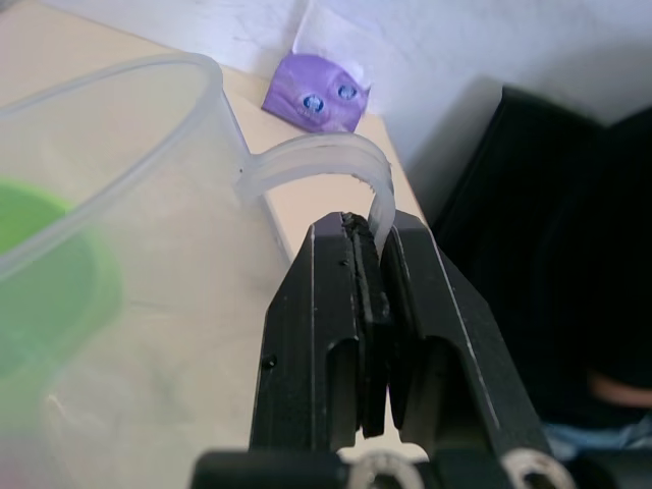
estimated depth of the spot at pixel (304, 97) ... 20.9 in
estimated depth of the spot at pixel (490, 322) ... 2.4 in
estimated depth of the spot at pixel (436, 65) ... 25.0 in
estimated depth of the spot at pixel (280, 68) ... 20.5 in
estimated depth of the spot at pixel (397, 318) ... 2.5 in
